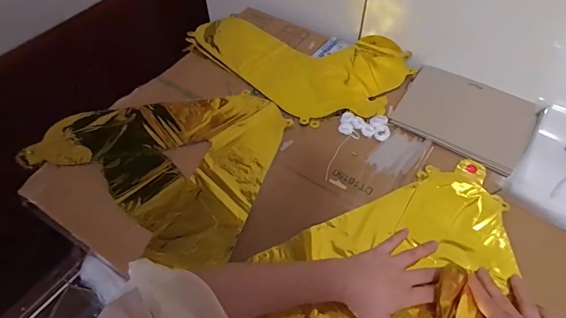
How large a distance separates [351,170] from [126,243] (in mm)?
357

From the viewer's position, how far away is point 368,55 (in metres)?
0.737

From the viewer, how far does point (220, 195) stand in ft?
1.796

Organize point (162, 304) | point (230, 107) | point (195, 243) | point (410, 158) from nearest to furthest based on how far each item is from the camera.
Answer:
point (162, 304) → point (195, 243) → point (410, 158) → point (230, 107)

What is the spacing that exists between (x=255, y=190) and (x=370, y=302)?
217 mm

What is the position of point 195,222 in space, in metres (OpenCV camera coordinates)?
(-0.122, 0.088, 0.524)

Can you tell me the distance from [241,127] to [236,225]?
17.4cm

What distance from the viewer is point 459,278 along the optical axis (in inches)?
18.35

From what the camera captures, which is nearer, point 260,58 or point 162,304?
point 162,304

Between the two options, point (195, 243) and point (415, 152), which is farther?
point (415, 152)

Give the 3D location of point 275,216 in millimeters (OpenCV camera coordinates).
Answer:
(-10, 80, 519)

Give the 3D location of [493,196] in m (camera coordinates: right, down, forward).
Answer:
(0.303, 0.054, 0.539)

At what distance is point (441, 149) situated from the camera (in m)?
0.584

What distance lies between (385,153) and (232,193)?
24.3 centimetres

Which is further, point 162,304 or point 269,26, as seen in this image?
point 269,26

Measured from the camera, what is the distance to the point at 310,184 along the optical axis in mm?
556

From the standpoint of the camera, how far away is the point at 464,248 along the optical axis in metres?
0.499

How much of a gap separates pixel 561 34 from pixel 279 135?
469 mm

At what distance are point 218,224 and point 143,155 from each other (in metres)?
0.173

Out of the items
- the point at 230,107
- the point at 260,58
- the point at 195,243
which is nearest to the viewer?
the point at 195,243

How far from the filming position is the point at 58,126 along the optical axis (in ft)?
2.041

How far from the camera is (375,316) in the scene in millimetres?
436

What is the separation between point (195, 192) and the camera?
0.549 m
